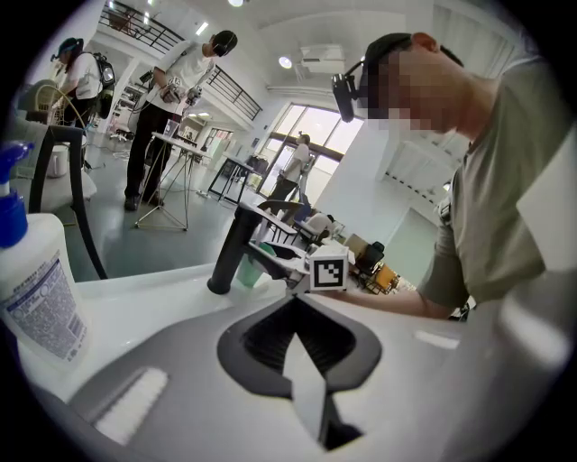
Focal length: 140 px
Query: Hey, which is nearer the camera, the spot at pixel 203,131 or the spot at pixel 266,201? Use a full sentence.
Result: Comparing the spot at pixel 203,131 and the spot at pixel 266,201, the smaller distance from the camera belongs to the spot at pixel 266,201.
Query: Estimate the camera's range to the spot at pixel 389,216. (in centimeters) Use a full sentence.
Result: The camera is separated from the spot at pixel 389,216 by 331 centimetres.
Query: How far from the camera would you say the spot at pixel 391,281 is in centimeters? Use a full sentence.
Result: The spot at pixel 391,281 is at a depth of 288 centimetres.
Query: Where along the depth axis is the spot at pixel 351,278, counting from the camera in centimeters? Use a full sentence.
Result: The spot at pixel 351,278 sits 326 centimetres from the camera.
